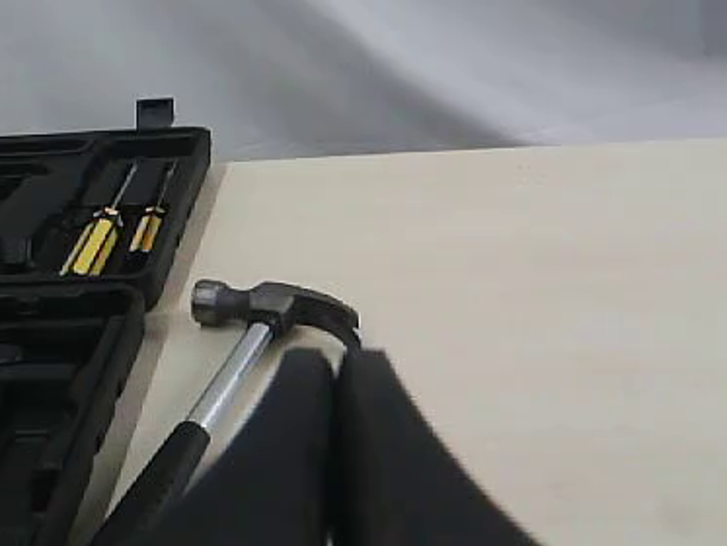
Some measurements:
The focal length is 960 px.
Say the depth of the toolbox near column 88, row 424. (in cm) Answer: 42.1
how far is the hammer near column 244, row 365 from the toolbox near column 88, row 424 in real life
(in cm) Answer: 8.8
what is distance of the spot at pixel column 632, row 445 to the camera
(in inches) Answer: 16.8
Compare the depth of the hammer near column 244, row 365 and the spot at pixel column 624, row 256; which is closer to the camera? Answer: hammer near column 244, row 365
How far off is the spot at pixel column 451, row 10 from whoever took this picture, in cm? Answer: 78.7
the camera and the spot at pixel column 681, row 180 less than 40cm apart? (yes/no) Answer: No.
